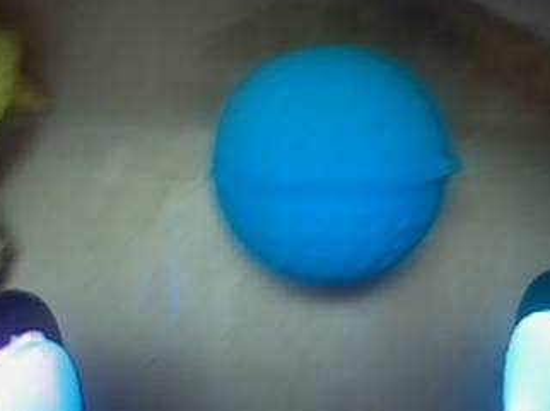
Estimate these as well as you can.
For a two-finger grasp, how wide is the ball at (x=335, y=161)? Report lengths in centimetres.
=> 3.8
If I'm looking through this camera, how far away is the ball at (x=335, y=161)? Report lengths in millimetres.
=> 81
